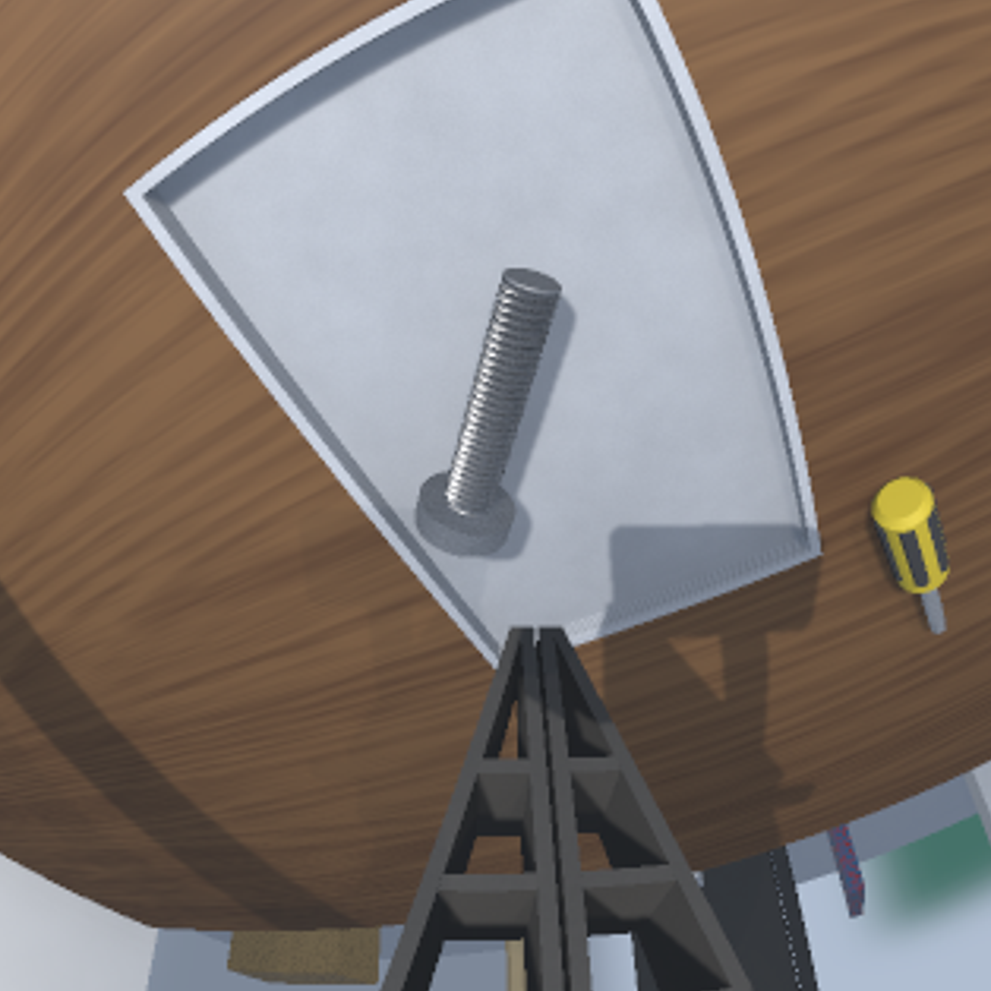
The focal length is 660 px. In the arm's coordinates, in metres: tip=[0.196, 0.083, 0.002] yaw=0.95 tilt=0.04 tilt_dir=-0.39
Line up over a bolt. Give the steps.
Bolt: at (490, 424)
Going straight down, the gripper lands at: (510, 401)
Error right in the picture ≈ -0.006 m
Error up in the picture ≈ -0.004 m
Picture right, in the arm's axes = (cos(yaw), sin(yaw)) = (cos(0.95), sin(0.95)) = (0.582, 0.813)
Picture up, in the arm's axes = (-sin(yaw), cos(yaw)) = (-0.813, 0.582)
Move = error right × picture right + error up × picture up = -0.006 × (0.582, 0.813) + (-0.004) × (-0.813, 0.582) = (0.000, -0.007) m
Goal = tip + move = (0.196, 0.083) + (0.000, -0.007) = (0.196, 0.076) m
Distance to move = √(0.000² + (-0.007)²) = 0.007 m
Lined up before moving (within 0.02 m)? 0.007 < 0.02, so yes
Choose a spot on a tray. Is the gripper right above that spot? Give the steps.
Tray: at (415, 244)
Going straight down, the gripper lands at: (510, 401)
Error right in the picture ≈ -0.026 m
Error up in the picture ≈ 0.039 m
Picture right, in the arm's axes = (cos(yaw), sin(yaw)) = (cos(0.95), sin(0.95)) = (0.582, 0.813)
Picture up, in the arm's axes = (-sin(yaw), cos(yaw)) = (-0.813, 0.582)
Move = error right × picture right + error up × picture up = -0.026 × (0.582, 0.813) + 0.039 × (-0.813, 0.582) = (-0.047, 0.002) m
Goal = tip + move = (0.196, 0.083) + (-0.047, 0.002) = (0.149, 0.085) m
Distance to move = √((-0.047)² + 0.002²) = 0.047 m
Lined up (within 0.02 m)? 0.047 ≥ 0.02, so no
